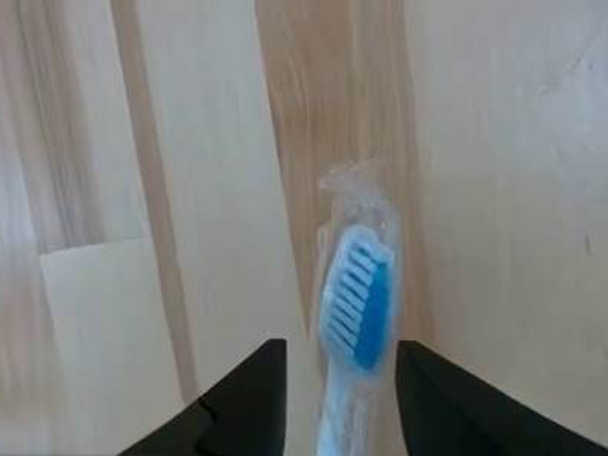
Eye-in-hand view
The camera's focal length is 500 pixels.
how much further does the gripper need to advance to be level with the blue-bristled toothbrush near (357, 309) 22mm.
